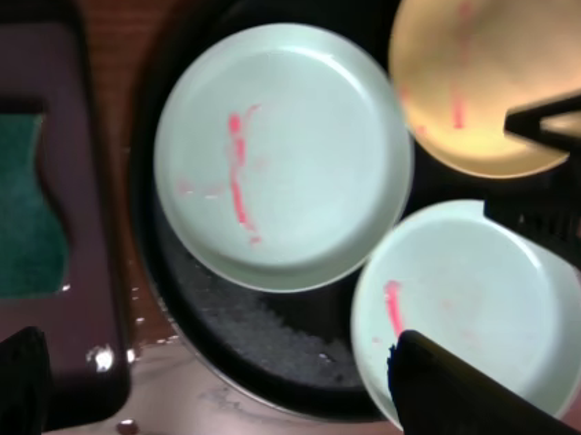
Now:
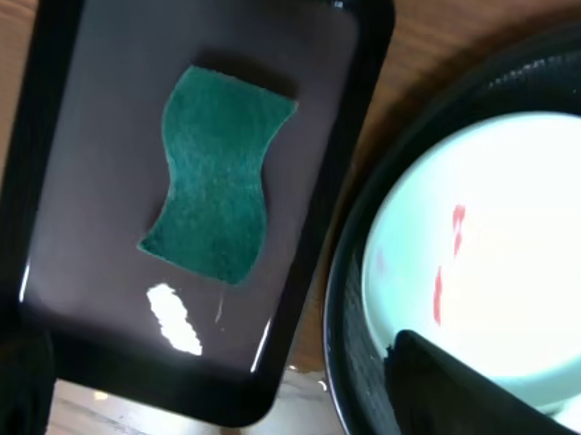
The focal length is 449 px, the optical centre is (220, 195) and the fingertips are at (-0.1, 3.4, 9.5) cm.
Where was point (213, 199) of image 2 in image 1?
out of view
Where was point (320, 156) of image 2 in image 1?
[90, 151]
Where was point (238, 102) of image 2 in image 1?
out of view
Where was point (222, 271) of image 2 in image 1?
[38, 285]
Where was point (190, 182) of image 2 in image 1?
out of view
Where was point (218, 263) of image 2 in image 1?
[30, 280]
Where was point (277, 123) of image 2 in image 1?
[28, 139]
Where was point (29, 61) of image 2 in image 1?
out of view
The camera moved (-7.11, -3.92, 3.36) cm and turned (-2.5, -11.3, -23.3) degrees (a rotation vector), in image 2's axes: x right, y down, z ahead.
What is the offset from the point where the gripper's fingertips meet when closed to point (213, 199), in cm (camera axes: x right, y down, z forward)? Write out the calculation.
Match in image 1: out of view, so can't triangulate
Estimated depth ~ 26.1 cm
Right of the camera = (x - centre x) * depth / focal length = (213 - 220) * 26.1 / 449 = -0.4 cm
Down from the camera = (y - centre y) * depth / focal length = (199 - 195) * 26.1 / 449 = 0.2 cm
Offset = (right, down, depth) - fingertips = (-0.4, 0.2, 26.1) - (-0.1, 3.4, 9.5) = (-0.3, -3.2, 16.6) cm
Between the fingers? no
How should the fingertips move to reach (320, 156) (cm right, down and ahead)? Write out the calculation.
Match in image 1: (90, 151)
Lens distortion: small
With the camera's turn undone = (90, 151) rotated by (2.5, 11.3, 23.3) degrees = (210, 104)
Shift in x = 210 - 320 = -110 px
Pixels from centre = 210 - 220 = -10 px
Depth = (focal length * move right - pixels from centre * move ahead) / shift = (449 * (-7.11) - (-10) * 3.36) / (-110) = (-3192.39 - (-33.6)) / (-110) = -3158.79 / (-110) = 28.7 cm
Right of the camera = (x - centre x) * depth / focal length = (320 - 220) * 28.7 / 449 = 6.4 cm
Down from the camera = (y - centre y) * depth / focal length = (156 - 195) * 28.7 / 449 = -2.5 cm
Offset = (right, down, depth) - fingertips = (6.4, -2.5, 28.7) - (-0.1, 3.4, 9.5) = (6.5, -5.9, 19.2) cm
Between the fingers? no
